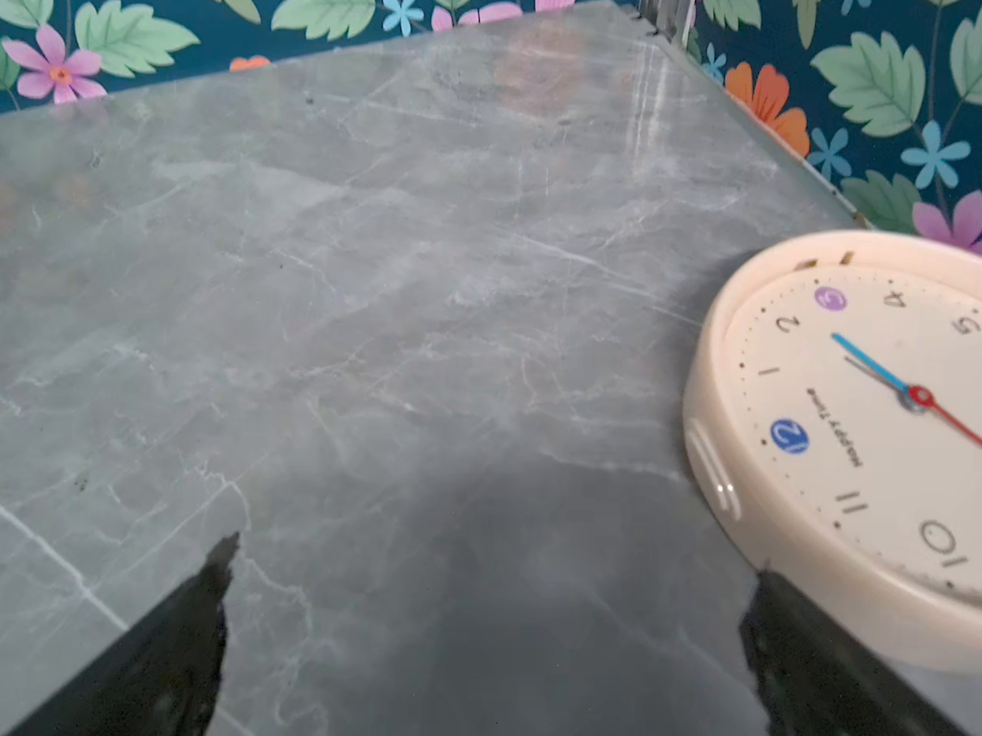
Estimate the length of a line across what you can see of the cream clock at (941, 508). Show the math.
Real size ≈ 13.2 cm
Edge pixels: (941, 247), (941, 670)
Size in pixels = 670 − 247 = 423 px
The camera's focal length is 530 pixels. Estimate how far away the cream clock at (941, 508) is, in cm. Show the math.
Distance from the camera = focal length × real size ÷ size in pixels = 530 × 13.2 ÷ 423 = 16.5 cm
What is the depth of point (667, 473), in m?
0.180
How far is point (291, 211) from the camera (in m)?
0.282
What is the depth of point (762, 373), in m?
0.172
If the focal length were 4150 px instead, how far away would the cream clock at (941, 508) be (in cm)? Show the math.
Distance from the camera = focal length × real size ÷ size in pixels = 4150 × 13.2 ÷ 423 = 129.5 cm
